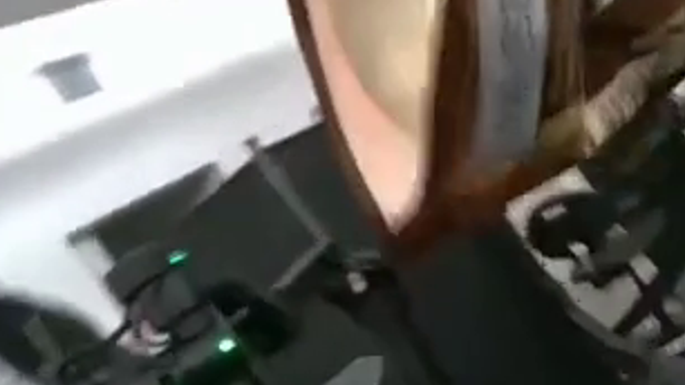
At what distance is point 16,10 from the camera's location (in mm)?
4250

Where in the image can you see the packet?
(424,30)

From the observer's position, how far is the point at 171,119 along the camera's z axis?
4496 mm

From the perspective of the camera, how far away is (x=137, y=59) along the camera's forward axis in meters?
4.56

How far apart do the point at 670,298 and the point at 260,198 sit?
1959mm

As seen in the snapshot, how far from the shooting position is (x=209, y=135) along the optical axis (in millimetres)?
4518

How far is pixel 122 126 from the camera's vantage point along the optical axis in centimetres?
441.4

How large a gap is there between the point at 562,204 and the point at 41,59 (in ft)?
10.11

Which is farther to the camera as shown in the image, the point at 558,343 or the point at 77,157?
the point at 77,157

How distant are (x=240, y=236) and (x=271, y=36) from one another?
1.89 metres

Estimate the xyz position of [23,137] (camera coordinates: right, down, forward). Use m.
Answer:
(-1.667, -0.273, 4.258)

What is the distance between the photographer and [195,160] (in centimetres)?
444.7

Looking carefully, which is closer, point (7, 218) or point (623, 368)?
point (623, 368)

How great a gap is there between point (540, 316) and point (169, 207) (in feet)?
12.54

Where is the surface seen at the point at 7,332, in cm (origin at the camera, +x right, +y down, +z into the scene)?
(-32.4, 14.0, 76.7)

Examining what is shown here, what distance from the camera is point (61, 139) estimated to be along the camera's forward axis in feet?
14.13

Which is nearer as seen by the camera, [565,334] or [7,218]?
[565,334]

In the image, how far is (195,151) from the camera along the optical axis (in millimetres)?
4463
